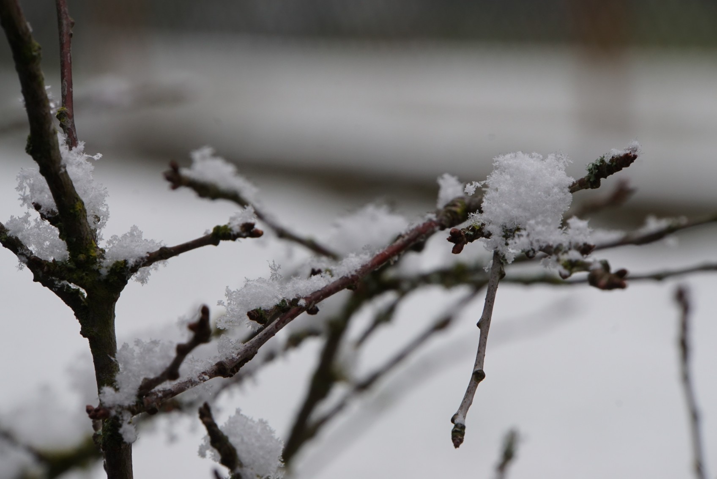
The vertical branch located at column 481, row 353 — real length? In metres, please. 0.067 metres.
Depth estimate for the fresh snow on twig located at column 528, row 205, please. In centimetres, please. 32.5 centimetres.
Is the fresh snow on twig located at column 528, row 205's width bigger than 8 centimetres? No.
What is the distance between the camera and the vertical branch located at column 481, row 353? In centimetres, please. 28.7 centimetres.
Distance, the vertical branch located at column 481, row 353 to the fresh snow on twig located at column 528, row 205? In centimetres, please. 6.8 centimetres.
